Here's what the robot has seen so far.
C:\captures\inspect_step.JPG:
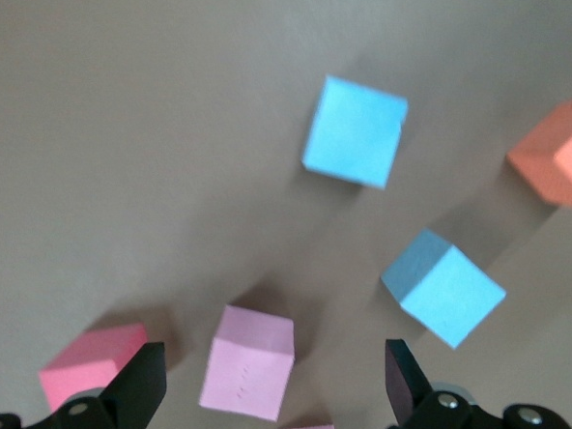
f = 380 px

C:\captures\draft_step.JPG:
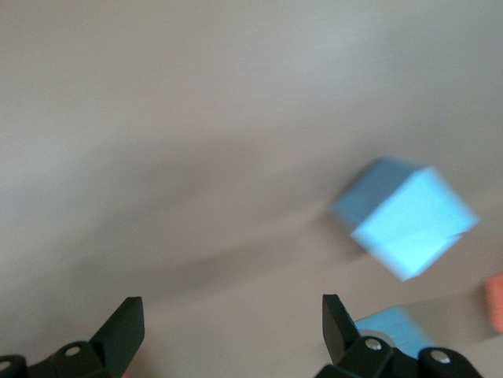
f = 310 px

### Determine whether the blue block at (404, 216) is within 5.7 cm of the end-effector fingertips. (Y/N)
N

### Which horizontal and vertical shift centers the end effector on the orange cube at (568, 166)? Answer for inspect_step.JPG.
right 20.4 cm and up 7.9 cm

